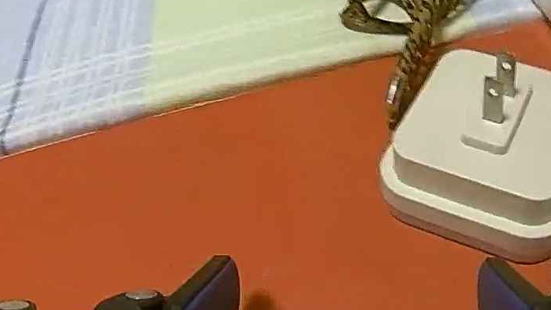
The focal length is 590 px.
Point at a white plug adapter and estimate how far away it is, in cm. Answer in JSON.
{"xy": [487, 158], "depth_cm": 17.3}
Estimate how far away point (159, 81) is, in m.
0.248
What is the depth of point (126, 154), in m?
0.224
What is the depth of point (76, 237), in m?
0.199
